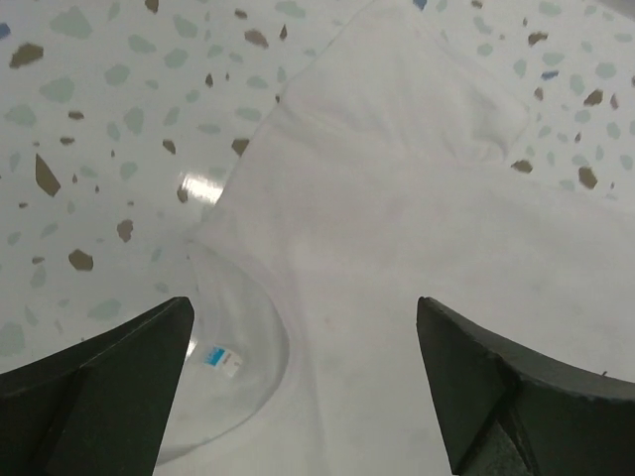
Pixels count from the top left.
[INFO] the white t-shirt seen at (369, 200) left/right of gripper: right
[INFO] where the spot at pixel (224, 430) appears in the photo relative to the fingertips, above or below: below
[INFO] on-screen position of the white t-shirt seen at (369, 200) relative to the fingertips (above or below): above
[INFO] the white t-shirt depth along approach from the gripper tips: 15.2 centimetres
